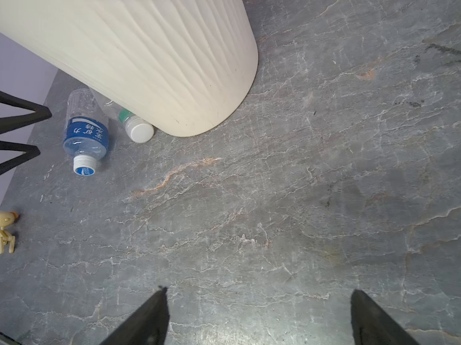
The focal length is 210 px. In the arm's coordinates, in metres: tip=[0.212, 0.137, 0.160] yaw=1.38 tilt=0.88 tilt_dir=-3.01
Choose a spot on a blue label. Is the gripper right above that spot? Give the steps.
Blue label: pixel (86, 127)
Going straight down, the gripper lands at: (308, 279)
Error right in the image ≈ -0.354 m
Error up in the image ≈ 0.228 m
Image right, in the arm's axes = (cos(yaw), sin(yaw)) = (cos(1.38), sin(1.38)) = (0.190, 0.982)
Image up, in the arm's axes = (-sin(yaw), cos(yaw)) = (-0.982, 0.190)
Move = error right × image right + error up × image up = -0.354 × (0.190, 0.982) + 0.228 × (-0.982, 0.190) = (-0.291, -0.304) m
New position = tip + move = (0.212, 0.137) + (-0.291, -0.304) = (-0.079, -0.167) m
Length of the move = √((-0.291)² + (-0.304)²) = 0.421 m
Lined up (within 0.02 m)? 0.421 ≥ 0.02, so no
